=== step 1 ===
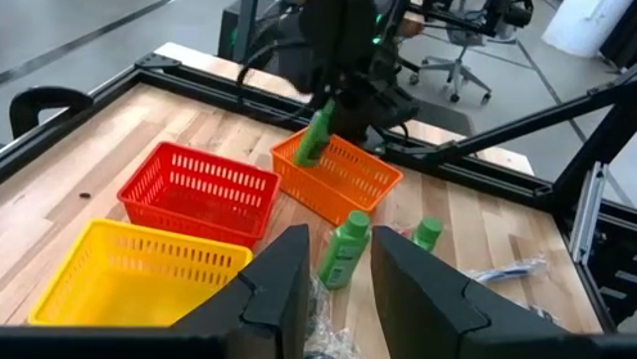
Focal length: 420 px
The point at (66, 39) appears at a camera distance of 247 cm.
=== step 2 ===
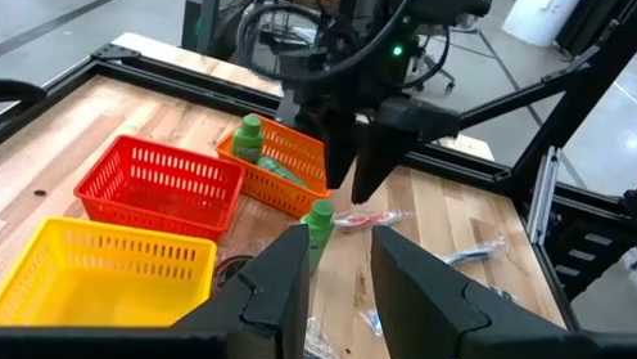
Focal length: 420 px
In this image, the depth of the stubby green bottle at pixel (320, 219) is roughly 41 cm.
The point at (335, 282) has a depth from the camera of 47 cm.
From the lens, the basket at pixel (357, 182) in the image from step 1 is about 59 cm away.
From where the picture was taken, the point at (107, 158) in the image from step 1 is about 52 cm away.
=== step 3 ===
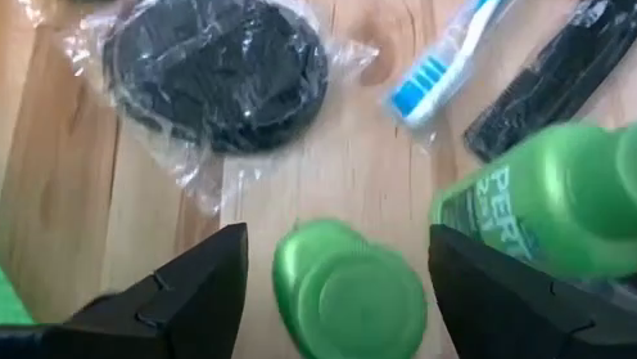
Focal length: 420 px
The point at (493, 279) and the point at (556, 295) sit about 1 cm from each other.
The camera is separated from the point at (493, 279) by 8 cm.
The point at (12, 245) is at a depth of 15 cm.
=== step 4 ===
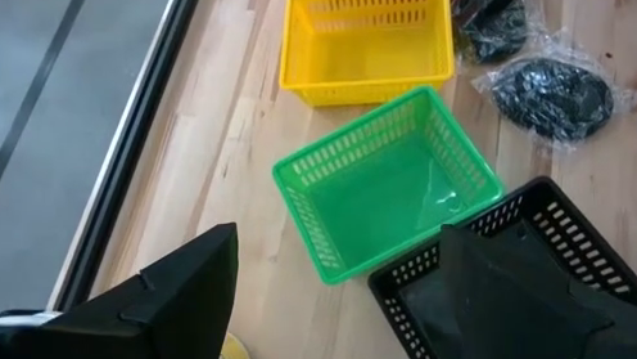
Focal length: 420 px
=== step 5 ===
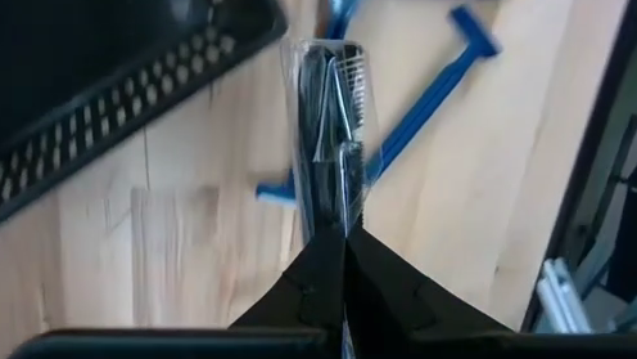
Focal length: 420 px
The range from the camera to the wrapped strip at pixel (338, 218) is 11 cm.
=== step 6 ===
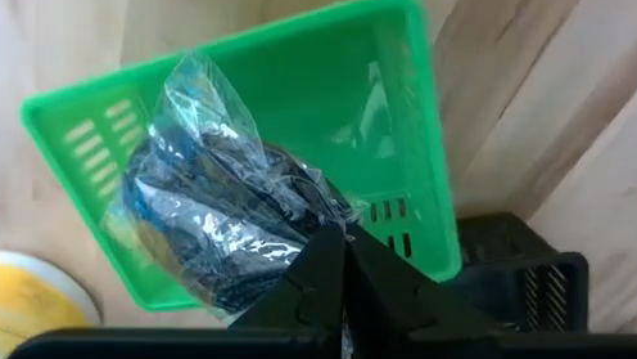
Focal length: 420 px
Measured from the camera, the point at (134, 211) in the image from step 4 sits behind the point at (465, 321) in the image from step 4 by 33 cm.
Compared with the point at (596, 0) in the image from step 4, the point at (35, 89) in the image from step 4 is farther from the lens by 129 cm.
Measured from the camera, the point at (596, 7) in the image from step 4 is 41 cm away.
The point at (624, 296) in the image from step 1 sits 74 cm from the camera.
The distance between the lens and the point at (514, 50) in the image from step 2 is 459 cm.
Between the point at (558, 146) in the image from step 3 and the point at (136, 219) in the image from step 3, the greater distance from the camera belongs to the point at (136, 219) in the image from step 3.
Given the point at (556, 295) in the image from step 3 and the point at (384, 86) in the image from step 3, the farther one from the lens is the point at (384, 86) in the image from step 3.
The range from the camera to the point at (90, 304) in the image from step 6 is 28 cm.
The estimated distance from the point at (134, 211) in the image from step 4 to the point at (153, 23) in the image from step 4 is 149 cm.
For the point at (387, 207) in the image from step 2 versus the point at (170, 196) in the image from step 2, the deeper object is the point at (387, 207) in the image from step 2.
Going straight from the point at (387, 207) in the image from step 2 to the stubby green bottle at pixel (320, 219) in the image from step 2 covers 21 cm.
